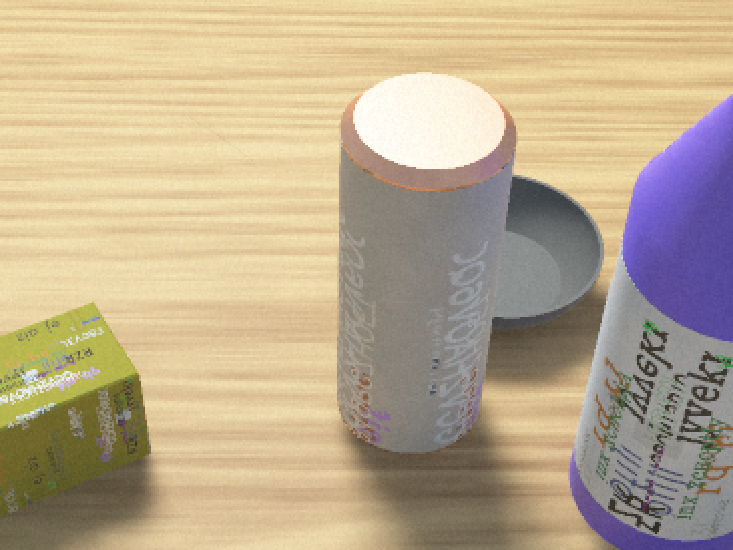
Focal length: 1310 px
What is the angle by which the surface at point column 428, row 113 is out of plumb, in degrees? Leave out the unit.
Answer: 90
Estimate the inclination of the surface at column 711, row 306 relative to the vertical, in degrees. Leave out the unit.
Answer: 0
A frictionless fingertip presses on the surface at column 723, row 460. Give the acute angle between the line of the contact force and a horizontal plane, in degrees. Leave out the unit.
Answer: 0
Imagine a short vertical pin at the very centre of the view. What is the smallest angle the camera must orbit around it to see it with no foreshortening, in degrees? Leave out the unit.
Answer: 45
